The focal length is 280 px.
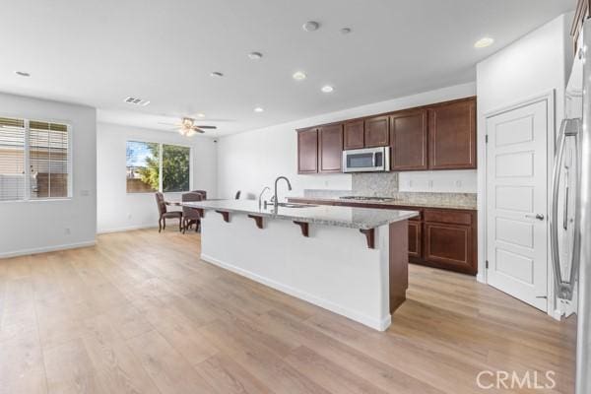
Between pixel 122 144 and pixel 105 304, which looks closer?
pixel 105 304

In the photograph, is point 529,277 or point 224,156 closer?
point 529,277

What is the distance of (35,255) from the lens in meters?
4.65

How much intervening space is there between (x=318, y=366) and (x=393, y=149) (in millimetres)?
3601

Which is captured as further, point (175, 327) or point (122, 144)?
point (122, 144)

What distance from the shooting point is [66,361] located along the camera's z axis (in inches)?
74.0

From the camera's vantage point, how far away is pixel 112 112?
574 cm

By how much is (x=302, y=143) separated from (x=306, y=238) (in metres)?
3.49

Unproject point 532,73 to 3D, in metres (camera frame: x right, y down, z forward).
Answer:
(2.32, -1.21, 2.70)

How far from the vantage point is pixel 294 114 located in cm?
599

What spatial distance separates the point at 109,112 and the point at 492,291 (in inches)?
282

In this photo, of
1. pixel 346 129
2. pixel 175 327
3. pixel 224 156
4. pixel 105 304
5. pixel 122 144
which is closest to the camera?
pixel 175 327

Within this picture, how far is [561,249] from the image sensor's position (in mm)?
2359

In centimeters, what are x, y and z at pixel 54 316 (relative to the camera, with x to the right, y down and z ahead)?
(-220, 109, 252)

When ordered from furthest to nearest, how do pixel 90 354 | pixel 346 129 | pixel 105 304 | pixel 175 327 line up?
pixel 346 129 > pixel 105 304 > pixel 175 327 > pixel 90 354

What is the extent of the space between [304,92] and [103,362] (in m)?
4.10

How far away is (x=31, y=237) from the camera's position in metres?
4.75

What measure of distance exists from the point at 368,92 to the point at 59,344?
4.74 m

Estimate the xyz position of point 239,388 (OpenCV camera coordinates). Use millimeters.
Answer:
(-329, 1132, 1630)

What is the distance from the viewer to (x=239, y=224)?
3627mm

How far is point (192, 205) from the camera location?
3922 millimetres

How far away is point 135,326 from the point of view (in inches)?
92.2

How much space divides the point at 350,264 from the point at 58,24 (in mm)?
3428
